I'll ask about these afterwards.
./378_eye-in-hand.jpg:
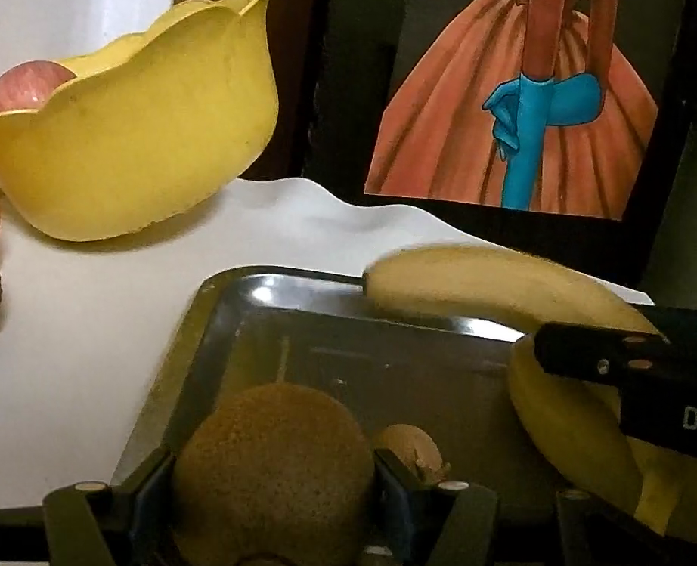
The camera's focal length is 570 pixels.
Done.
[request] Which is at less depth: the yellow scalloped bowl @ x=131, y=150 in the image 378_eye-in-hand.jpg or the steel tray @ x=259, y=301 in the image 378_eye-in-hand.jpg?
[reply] the yellow scalloped bowl
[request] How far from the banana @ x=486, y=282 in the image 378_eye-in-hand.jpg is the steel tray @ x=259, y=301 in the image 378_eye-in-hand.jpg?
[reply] 0.12 meters
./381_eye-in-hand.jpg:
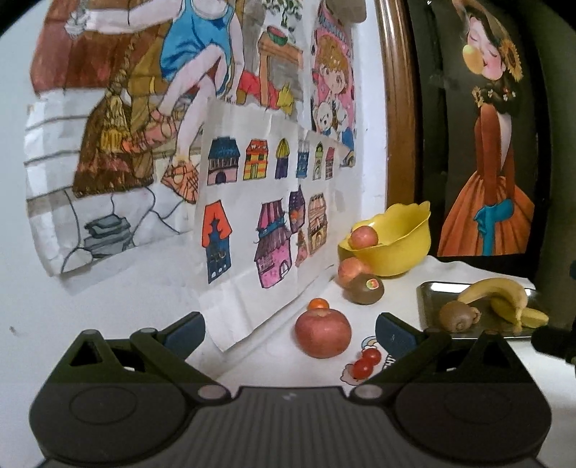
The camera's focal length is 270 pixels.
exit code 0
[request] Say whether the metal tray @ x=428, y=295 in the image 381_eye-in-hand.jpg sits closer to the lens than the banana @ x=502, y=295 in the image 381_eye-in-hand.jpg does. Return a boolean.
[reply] false
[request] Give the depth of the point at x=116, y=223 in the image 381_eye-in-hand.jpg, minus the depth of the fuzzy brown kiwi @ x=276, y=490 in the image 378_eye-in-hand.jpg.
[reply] 0.05 meters
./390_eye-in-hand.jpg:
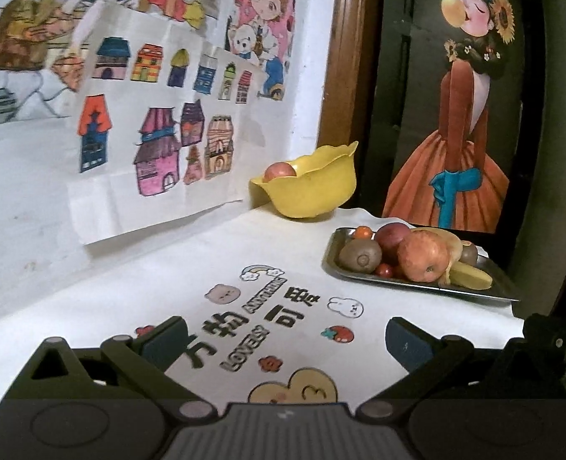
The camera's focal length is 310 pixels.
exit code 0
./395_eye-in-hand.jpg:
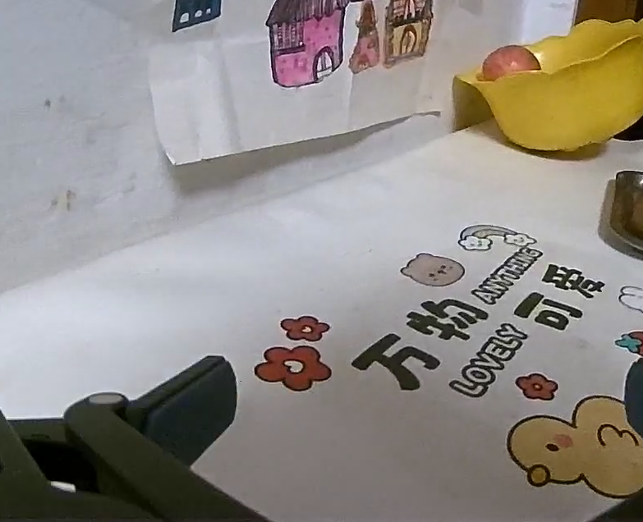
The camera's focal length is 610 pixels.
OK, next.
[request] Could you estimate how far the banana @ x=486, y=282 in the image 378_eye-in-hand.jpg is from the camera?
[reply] 0.21 meters
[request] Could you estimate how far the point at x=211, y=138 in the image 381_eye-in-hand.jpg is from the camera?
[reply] 0.23 meters
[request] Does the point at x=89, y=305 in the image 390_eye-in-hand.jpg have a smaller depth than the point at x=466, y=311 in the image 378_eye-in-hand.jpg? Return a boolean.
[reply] false
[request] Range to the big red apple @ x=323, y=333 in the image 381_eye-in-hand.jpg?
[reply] 0.31 meters
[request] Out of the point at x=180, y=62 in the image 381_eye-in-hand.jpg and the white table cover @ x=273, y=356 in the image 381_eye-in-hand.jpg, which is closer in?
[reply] the point at x=180, y=62 in the image 381_eye-in-hand.jpg
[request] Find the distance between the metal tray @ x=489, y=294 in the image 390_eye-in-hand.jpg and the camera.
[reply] 0.35 meters
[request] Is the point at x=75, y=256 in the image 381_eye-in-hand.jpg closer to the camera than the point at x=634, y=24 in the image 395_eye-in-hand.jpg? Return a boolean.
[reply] true
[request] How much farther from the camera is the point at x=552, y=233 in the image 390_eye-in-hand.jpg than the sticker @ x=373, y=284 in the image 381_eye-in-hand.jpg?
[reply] 0.57 meters
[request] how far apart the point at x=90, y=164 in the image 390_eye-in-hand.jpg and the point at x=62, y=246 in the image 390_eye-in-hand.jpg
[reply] 0.09 meters
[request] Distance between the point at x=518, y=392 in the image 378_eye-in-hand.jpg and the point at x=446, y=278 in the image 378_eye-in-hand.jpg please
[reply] 0.06 meters
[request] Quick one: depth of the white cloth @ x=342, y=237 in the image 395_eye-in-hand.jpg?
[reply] 0.38 meters
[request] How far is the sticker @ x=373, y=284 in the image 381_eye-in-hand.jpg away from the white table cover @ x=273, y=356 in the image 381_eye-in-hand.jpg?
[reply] 0.22 meters
